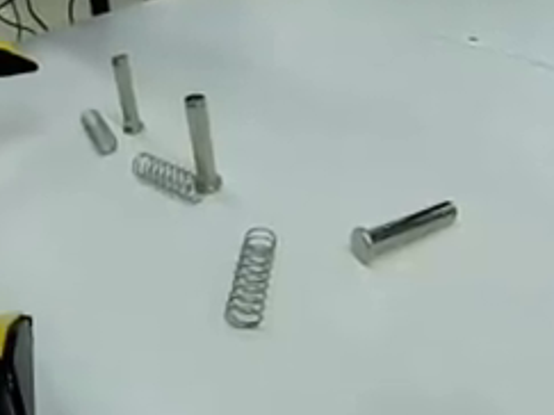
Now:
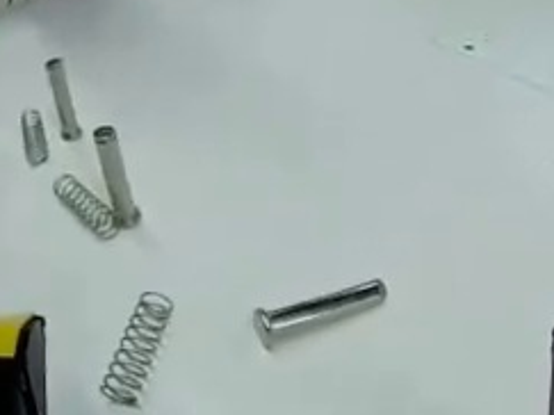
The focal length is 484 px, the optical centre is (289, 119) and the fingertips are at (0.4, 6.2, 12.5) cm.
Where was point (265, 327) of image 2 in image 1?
[366, 243]
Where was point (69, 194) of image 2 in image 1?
[149, 169]
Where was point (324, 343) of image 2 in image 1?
[414, 256]
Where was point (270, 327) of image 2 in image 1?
[370, 243]
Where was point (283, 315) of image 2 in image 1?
[380, 234]
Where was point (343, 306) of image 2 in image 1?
[425, 225]
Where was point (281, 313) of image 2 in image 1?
[378, 231]
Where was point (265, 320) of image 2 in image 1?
[366, 237]
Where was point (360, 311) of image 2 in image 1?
[439, 229]
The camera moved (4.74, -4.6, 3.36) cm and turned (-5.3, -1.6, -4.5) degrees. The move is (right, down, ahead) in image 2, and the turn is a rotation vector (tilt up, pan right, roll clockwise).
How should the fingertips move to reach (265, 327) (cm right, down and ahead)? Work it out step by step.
Same point in image 1: (366, 243)
Lens distortion: too large to triangulate
Estimated depth ~ 18.7 cm
Right of the camera ~ -1.0 cm
Down from the camera ~ 8.6 cm
From the fingertips = (right, down, depth) - fingertips = (-1.0, 8.6, 18.7) - (0.4, 6.2, 12.5) = (-1.4, 2.4, 6.2) cm
Is that point where the fingertips would close? no
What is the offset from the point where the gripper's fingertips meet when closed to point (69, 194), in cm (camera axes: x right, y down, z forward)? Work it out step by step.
Same point in image 1: (149, 169)
Lens distortion: too large to triangulate
Estimated depth ~ 25.2 cm
Right of the camera ~ -12.5 cm
Down from the camera ~ 4.3 cm
From the fingertips = (right, down, depth) - fingertips = (-12.5, 4.3, 25.2) - (0.4, 6.2, 12.5) = (-12.9, -1.9, 12.7) cm
Is that point where the fingertips would close? no
